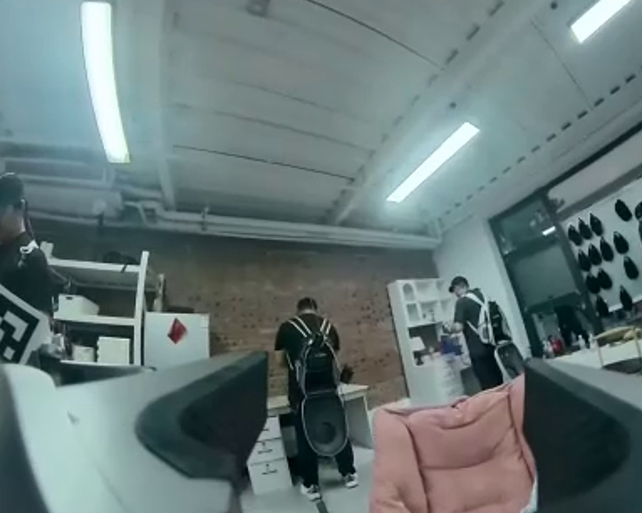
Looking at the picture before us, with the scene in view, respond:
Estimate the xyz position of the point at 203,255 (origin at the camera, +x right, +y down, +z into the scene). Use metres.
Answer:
(-1.353, 0.003, 2.942)

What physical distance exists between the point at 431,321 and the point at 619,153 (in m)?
3.36

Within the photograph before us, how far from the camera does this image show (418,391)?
287.4 cm

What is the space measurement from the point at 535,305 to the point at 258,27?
414.5 cm

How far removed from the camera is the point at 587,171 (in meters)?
1.86

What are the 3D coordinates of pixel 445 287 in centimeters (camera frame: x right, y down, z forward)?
(189.4, 51.7, 357.9)

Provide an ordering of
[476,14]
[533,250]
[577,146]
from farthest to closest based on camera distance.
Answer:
[533,250] → [577,146] → [476,14]

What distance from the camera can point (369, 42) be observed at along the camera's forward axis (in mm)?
1358

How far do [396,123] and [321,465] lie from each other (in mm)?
2940

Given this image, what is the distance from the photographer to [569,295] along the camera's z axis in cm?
213.6

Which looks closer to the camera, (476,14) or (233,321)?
(476,14)

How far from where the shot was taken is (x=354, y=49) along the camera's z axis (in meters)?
1.42

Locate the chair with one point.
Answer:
[431,485]

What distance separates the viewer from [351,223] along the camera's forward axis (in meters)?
3.69

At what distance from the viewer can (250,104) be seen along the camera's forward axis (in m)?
1.85

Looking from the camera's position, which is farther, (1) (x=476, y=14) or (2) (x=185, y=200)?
(2) (x=185, y=200)

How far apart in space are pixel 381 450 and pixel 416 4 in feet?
7.46

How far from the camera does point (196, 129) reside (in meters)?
2.03
